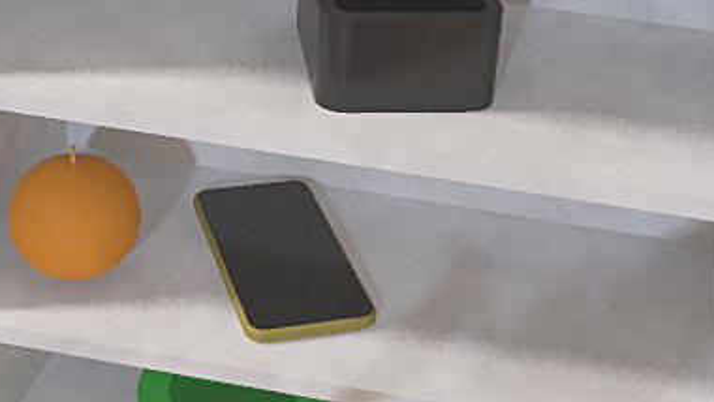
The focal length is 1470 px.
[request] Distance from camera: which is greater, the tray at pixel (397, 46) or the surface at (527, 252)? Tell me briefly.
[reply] The surface at (527, 252) is the farther one.
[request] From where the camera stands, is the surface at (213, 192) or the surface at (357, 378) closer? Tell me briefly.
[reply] The closer one is the surface at (357, 378).
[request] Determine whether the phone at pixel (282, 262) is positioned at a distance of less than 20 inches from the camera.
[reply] no
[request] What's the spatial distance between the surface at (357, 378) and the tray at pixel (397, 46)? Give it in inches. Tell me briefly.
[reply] About 6.8 inches.
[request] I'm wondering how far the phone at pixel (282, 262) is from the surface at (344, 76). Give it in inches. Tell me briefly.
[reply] About 6.4 inches, straight-line.
